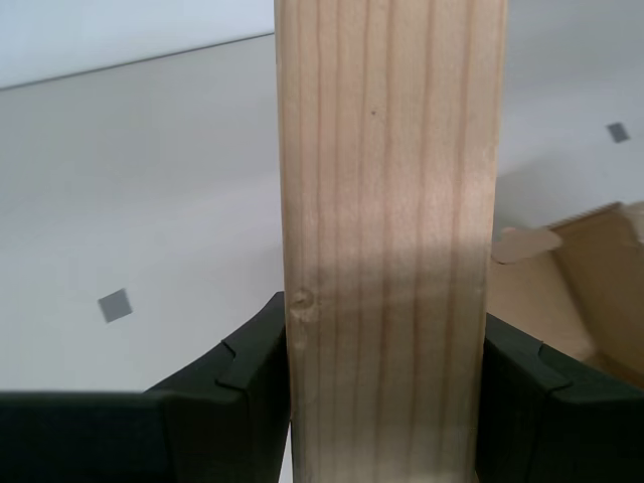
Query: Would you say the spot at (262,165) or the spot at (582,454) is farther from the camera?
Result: The spot at (262,165), I'd say.
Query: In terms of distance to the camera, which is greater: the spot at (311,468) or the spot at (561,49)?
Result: The more distant is the spot at (561,49).
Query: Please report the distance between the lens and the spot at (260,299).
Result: Maybe 0.374 m.
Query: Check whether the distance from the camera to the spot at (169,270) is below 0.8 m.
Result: yes
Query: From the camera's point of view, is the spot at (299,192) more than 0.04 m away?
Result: yes
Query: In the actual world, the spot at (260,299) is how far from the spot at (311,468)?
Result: Somewhere around 0.303 m.
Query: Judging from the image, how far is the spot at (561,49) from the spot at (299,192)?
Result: roughly 0.595 m
